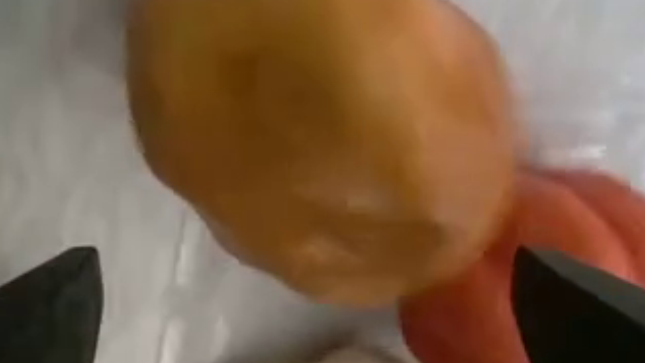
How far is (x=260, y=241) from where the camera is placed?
122 millimetres

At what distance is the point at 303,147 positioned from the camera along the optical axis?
10.6 cm

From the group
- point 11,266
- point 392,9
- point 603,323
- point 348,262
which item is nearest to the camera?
point 603,323

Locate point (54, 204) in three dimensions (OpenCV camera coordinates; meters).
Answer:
(-0.066, 0.006, 0.156)

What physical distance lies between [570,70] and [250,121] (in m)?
0.14

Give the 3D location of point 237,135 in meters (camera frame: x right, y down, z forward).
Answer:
(-0.014, -0.008, 0.108)

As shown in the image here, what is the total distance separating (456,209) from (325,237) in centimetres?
2.4

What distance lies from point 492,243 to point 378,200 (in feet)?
0.26

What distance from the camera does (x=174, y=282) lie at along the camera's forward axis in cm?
18.8

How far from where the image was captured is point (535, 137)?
0.22m

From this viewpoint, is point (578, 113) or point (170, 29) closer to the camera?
point (170, 29)

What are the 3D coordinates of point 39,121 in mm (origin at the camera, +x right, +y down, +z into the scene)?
(-64, -14, 142)

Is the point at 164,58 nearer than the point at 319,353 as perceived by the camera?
Yes

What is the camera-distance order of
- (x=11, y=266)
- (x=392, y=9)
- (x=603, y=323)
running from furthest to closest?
(x=11, y=266) → (x=392, y=9) → (x=603, y=323)

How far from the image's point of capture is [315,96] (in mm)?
102

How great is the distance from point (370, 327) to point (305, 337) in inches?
1.02

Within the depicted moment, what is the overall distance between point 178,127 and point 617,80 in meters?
0.17

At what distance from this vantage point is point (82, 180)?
0.16 metres

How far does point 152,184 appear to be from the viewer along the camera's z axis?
165mm

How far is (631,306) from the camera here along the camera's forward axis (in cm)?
8.6

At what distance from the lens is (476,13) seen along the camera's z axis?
0.593 feet

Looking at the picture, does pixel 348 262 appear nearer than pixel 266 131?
No

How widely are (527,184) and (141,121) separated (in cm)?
12.0
